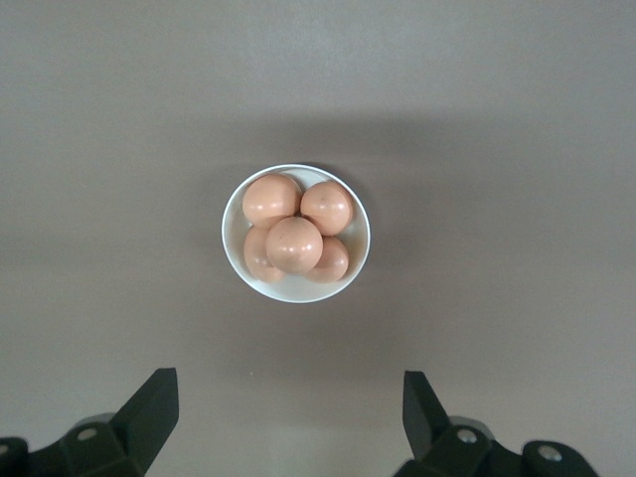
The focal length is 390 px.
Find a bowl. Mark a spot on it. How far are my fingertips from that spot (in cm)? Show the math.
Where the fingertips would meet: pixel (295, 380), depth ≈ 16.4 cm
Bowl: pixel (235, 214), depth ≈ 31.8 cm
Ahead = object depth - fingertip depth = 31.8 - 16.4 = 15.4 cm
Right of the fingertips ≈ -6.0 cm
Down from the fingertips ≈ -8.1 cm
Total distance = √(ahead² + right² + down²) = √(15.4² + (-6.0)² + (-8.1)²) = 18.4 cm
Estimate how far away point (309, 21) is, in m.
0.291
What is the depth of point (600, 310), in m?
0.367
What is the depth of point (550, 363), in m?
0.393
